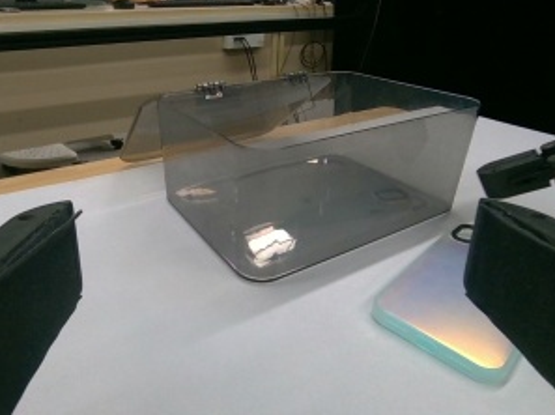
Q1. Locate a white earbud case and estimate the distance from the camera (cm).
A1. No white earbud case in view

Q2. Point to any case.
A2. column 438, row 311

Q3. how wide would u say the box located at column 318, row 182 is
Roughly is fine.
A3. 25 cm

